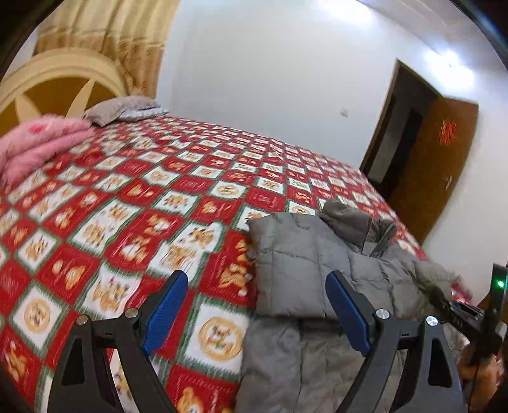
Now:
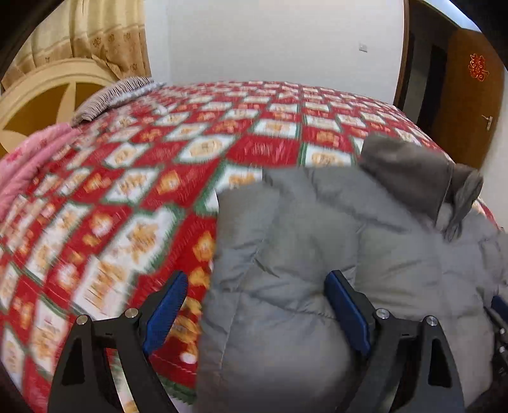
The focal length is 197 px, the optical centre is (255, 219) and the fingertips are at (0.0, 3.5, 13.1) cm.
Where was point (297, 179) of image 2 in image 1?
[287, 218]
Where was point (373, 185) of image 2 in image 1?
[327, 226]
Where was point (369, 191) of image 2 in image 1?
[325, 229]
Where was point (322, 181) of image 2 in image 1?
[300, 220]
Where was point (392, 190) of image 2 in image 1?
[337, 230]
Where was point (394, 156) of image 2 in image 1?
[340, 212]
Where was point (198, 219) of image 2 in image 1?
[235, 232]
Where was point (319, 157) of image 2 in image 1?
[297, 209]
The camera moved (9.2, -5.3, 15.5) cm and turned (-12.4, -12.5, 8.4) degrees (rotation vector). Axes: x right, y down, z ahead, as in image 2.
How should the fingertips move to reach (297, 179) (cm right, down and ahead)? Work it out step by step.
Match in image 1: (287, 218)
Lens distortion: too large to triangulate
Depth by eye: about 17.4 cm
Right of the camera = (x - centre x) * depth / focal length = (297 - 255) * 17.4 / 197 = 3.7 cm
Down from the camera = (y - centre y) * depth / focal length = (179 - 219) * 17.4 / 197 = -3.5 cm
From the fingertips = (right, down, depth) - fingertips = (3.7, -3.5, 17.4) - (0.0, 3.5, 13.1) = (3.7, -7.0, 4.3) cm
Is that point where the fingertips would close? no
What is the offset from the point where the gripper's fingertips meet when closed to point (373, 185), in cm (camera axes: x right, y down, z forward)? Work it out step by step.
Match in image 1: (327, 226)
Lens distortion: too large to triangulate
Depth by eye: about 19.1 cm
Right of the camera: about 13.3 cm
Down from the camera: about -3.9 cm
From the fingertips = (right, down, depth) - fingertips = (13.3, -3.9, 19.1) - (0.0, 3.5, 13.1) = (13.3, -7.4, 6.0) cm
Is that point where the fingertips would close? no
